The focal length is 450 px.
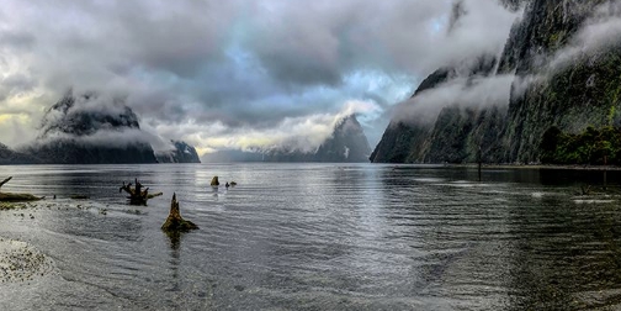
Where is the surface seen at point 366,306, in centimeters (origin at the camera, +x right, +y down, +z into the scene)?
(193, 536, 1622)

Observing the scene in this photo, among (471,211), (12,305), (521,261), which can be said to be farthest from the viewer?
(471,211)

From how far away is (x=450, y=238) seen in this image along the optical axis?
31.2 m

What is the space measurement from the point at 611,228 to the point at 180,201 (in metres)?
47.9

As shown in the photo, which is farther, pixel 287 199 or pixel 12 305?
pixel 287 199

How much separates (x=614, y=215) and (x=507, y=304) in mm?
34132

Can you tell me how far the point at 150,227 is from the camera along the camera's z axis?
34.9 m

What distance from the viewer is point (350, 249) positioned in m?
27.4

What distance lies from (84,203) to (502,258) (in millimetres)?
49825

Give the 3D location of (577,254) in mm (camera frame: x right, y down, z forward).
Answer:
(14054, 5311, 25566)

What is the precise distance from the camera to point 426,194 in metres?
74.1

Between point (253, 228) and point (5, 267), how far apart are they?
60.1 feet

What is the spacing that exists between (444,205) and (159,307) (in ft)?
148

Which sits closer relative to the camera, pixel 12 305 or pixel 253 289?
pixel 12 305

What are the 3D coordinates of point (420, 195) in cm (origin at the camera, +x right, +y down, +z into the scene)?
(1671, 625, 7167)

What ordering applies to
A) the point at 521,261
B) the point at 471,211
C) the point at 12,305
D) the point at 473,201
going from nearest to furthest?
the point at 12,305
the point at 521,261
the point at 471,211
the point at 473,201

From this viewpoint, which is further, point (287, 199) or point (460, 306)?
point (287, 199)

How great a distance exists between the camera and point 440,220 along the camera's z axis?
41.4 m

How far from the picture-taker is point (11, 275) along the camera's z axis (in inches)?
726

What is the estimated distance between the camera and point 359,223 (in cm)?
3945

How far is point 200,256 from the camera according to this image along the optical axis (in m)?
24.3

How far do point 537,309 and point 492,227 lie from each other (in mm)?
21195

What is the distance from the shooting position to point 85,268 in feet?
68.1
